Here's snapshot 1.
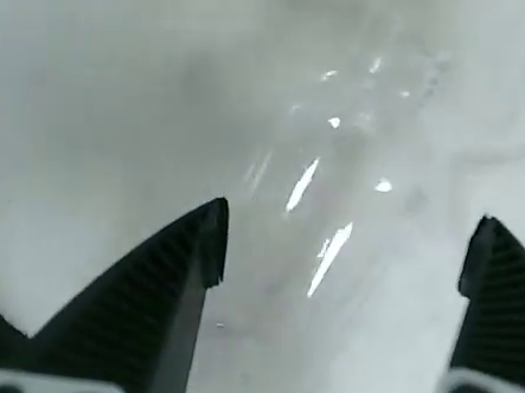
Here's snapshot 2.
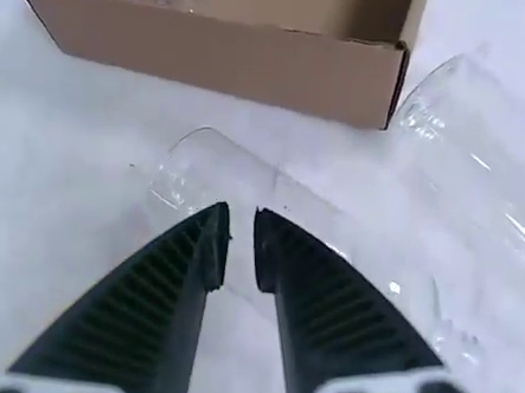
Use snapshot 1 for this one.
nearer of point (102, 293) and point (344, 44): point (102, 293)
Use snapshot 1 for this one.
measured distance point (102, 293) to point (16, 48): 8 cm
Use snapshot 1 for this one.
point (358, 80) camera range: 14 cm
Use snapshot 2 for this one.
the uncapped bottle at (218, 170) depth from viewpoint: 22 cm
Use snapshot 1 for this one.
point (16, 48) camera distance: 14 cm
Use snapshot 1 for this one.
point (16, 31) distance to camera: 14 cm
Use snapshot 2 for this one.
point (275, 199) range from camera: 21 cm
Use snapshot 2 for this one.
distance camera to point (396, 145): 22 cm
